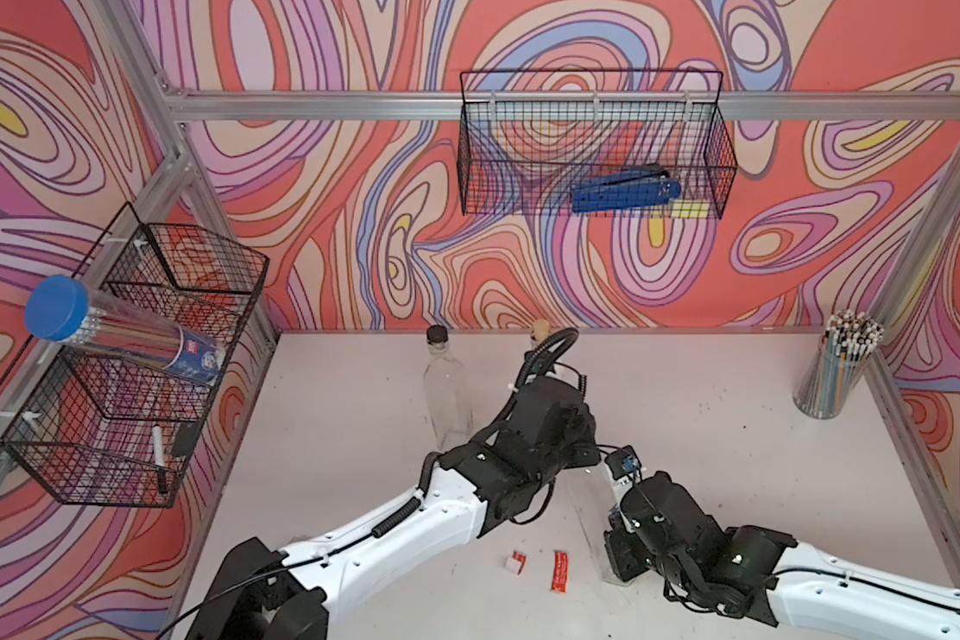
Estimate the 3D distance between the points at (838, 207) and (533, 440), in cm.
74.4
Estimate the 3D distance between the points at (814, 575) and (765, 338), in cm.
79.2
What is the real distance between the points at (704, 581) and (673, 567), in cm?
4.6
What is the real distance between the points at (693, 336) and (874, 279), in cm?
34.5
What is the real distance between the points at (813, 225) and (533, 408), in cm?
74.7
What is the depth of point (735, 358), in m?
1.256
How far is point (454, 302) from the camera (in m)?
1.216
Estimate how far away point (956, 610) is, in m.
0.474
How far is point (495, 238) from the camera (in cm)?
110.7
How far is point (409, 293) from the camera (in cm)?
119.7
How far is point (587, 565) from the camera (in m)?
0.915
